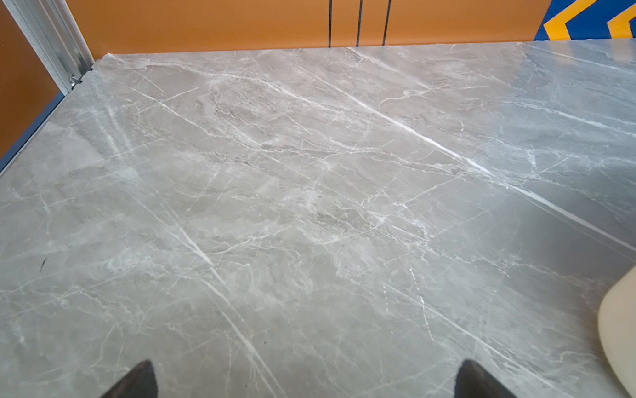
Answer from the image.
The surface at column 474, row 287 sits 18.5 centimeters from the camera.
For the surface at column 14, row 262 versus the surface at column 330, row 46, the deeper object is the surface at column 330, row 46.
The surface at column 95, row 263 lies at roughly 19.6 centimeters from the camera.
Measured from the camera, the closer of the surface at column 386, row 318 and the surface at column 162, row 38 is the surface at column 386, row 318.
